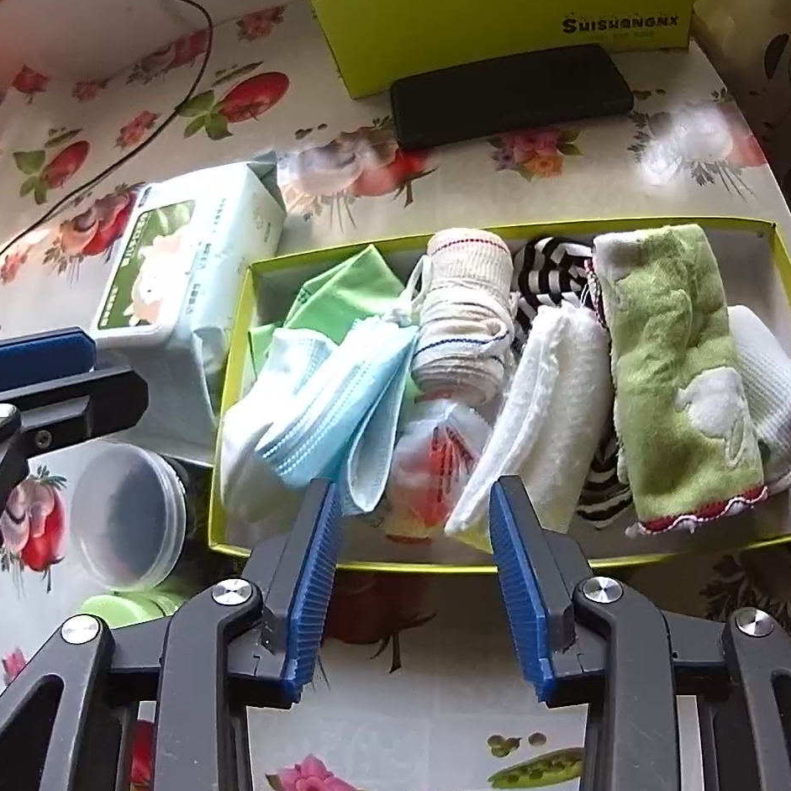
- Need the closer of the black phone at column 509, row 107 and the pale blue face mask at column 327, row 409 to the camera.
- the pale blue face mask
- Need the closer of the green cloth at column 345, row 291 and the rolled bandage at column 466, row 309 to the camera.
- the rolled bandage
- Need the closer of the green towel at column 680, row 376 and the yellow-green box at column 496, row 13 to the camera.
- the green towel
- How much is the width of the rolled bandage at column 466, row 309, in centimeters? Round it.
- 4 centimeters
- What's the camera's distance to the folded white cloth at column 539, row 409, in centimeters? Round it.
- 19 centimeters
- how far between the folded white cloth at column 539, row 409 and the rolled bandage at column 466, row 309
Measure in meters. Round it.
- 0.05 meters
